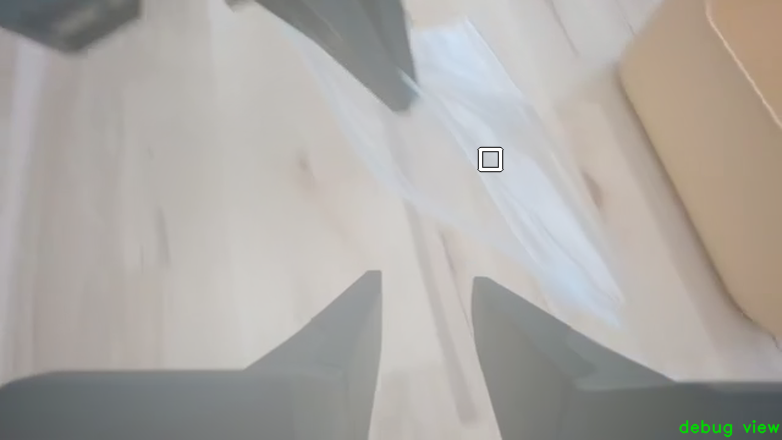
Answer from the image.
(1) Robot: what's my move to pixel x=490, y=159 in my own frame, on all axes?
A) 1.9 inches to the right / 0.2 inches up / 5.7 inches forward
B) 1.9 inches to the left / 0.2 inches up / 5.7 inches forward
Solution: A
